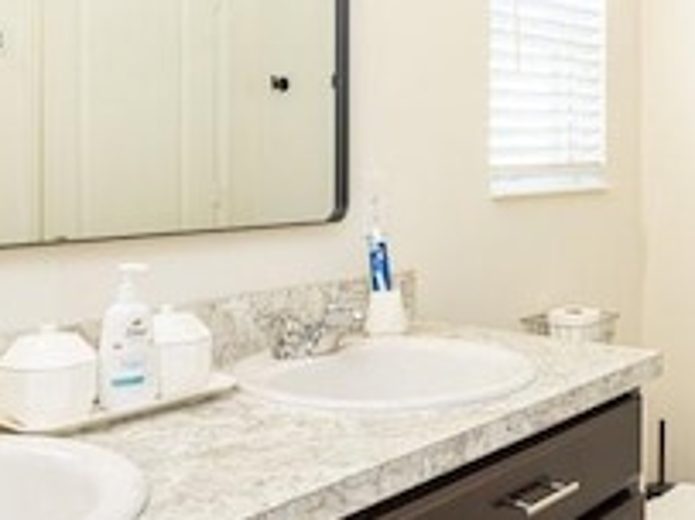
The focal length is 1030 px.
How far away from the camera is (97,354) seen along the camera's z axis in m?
1.35

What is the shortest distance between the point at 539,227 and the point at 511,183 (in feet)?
0.50

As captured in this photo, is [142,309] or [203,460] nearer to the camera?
[203,460]

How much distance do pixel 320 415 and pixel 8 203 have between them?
0.51m

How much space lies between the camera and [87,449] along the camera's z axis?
45.9 inches

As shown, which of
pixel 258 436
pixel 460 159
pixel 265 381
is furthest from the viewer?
pixel 460 159

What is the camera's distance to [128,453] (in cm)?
119

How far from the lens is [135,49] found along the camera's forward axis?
1.60 meters

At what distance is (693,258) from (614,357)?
123cm

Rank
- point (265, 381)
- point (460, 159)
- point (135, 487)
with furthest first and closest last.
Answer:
point (460, 159)
point (265, 381)
point (135, 487)

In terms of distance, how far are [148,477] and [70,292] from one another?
1.61 ft

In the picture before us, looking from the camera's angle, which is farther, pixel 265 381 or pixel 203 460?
pixel 265 381

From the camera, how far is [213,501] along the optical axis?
1.02m

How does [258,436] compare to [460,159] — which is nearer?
[258,436]

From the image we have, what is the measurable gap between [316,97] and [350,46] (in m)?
0.14

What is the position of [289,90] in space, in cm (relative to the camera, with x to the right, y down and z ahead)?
(-9, -30, 182)

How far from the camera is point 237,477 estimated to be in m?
1.10

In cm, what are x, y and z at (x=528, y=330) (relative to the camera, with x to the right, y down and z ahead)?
(42, 16, 235)

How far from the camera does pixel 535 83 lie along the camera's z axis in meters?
2.42

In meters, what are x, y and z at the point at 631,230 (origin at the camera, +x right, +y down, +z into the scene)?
(0.79, -0.08, 2.79)

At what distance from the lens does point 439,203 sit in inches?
84.1

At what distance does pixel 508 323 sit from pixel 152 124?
103 cm

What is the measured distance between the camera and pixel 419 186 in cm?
209
